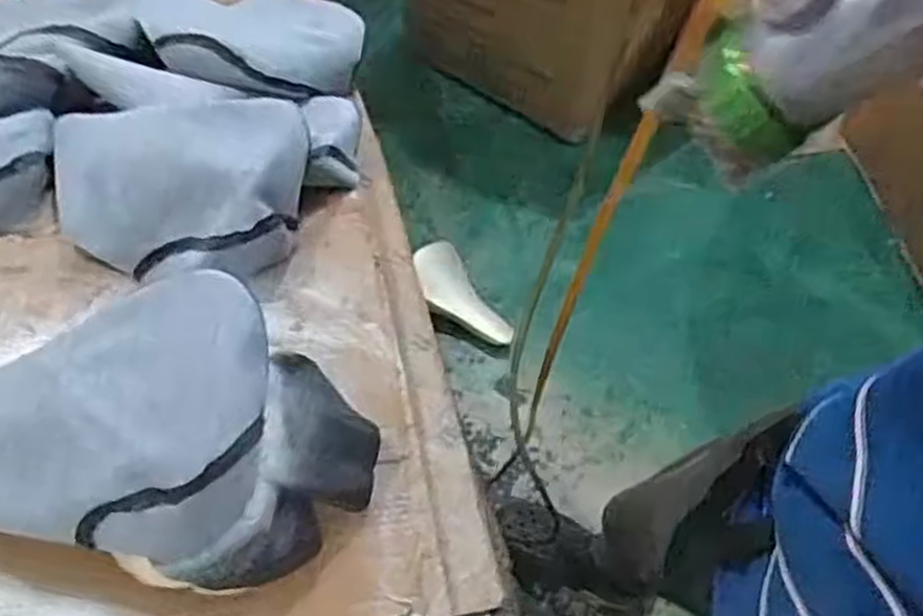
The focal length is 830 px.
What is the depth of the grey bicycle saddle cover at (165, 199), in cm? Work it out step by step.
Endpoints: (55, 188), (302, 188)
Actual span: about 21.4 cm
Span in the image = 302 - 55 = 247 px
Depth = focal length * actual span / span in the image = 830 * 21.4 / 247 = 71.9 cm
